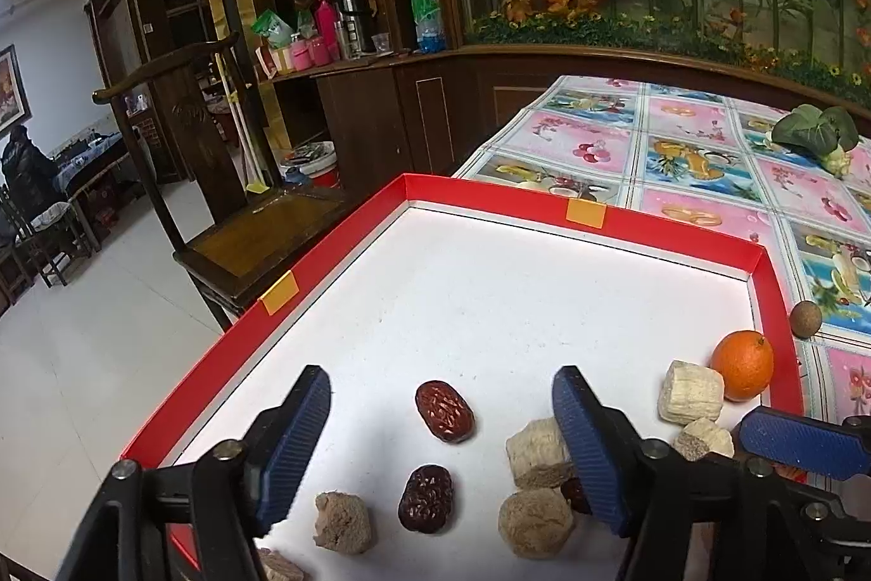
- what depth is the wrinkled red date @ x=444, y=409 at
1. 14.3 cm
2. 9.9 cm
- 1. 14.3 cm
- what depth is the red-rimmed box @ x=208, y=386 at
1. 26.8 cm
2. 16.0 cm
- 2. 16.0 cm
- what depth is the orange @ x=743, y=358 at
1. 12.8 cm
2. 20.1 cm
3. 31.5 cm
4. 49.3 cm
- 1. 12.8 cm
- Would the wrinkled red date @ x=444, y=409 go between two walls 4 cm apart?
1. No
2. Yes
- 2. Yes
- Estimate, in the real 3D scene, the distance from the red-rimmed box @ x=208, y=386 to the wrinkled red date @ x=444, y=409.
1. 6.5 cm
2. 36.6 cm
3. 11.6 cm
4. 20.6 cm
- 3. 11.6 cm
